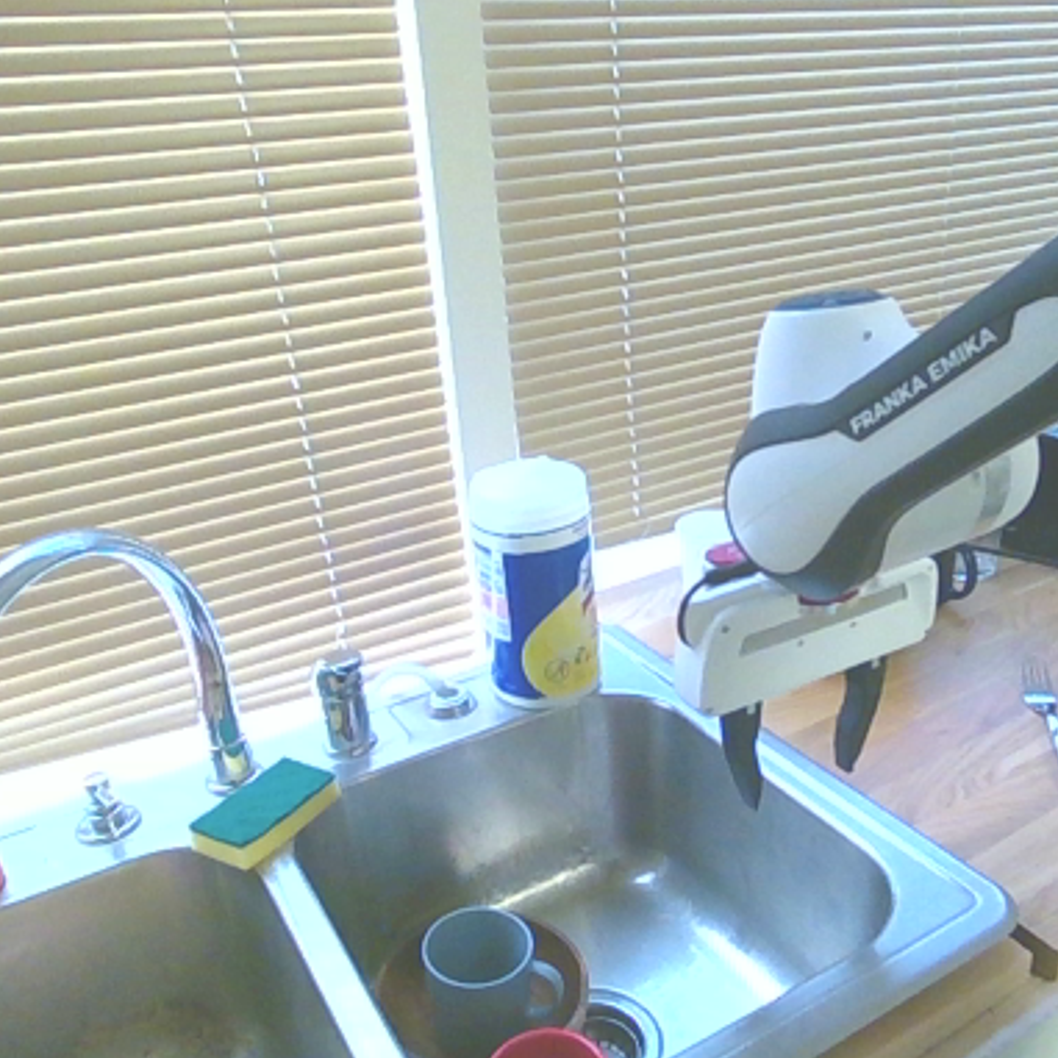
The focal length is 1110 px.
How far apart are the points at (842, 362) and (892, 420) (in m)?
0.143
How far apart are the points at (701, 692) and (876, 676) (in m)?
0.158
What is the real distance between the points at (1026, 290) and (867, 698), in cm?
40.6
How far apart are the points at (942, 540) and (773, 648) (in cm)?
16.5
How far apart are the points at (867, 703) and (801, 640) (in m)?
0.103
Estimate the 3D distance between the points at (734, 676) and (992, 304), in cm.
31.9
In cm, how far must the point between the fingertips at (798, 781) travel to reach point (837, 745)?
4.3
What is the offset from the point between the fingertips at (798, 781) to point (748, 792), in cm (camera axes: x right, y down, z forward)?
-4.0, 0.1, -3.1
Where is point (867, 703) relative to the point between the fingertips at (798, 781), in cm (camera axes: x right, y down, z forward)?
4.7, -5.7, -0.9
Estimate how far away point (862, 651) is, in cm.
75.0
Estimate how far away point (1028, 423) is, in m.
0.448
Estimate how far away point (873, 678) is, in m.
0.778
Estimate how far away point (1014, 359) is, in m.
0.444
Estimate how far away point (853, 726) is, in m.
0.788
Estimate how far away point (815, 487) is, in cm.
52.6
